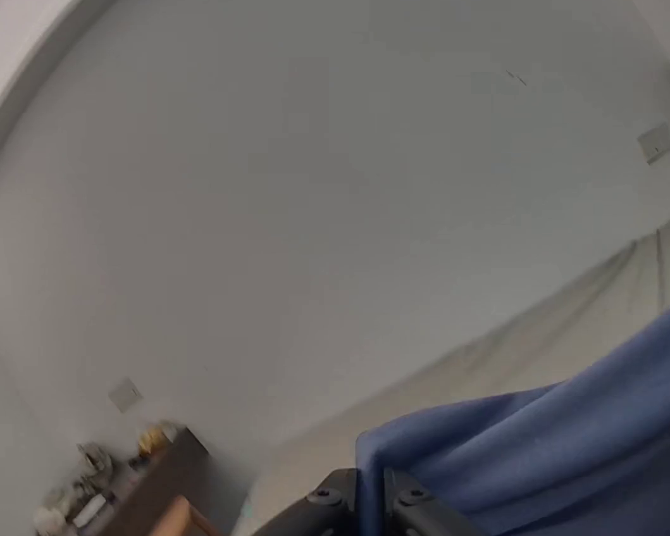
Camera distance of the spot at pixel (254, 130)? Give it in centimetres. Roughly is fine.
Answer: 103 cm from the camera.
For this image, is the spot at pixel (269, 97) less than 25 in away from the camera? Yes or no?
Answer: no
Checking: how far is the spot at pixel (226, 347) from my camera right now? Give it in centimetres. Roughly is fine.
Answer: Estimated at 115 cm.
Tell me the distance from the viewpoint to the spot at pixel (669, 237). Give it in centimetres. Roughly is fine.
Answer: 76 cm, roughly.
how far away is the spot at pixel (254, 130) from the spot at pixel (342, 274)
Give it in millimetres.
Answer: Straight line: 514 mm.
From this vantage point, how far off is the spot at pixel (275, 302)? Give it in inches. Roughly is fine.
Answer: Its depth is about 43 in.
